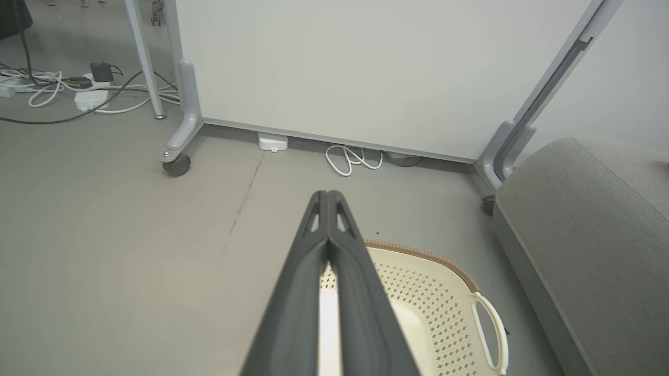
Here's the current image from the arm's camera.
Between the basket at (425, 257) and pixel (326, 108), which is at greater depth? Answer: Pixel (326, 108).
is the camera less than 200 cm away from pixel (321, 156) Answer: Yes.
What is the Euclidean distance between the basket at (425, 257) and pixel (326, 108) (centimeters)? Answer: ~49.5 cm.
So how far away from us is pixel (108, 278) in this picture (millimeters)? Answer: ~469 mm.
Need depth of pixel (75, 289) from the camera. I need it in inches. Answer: ~17.4 in.
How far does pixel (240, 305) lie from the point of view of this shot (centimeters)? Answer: ~47.9 cm.
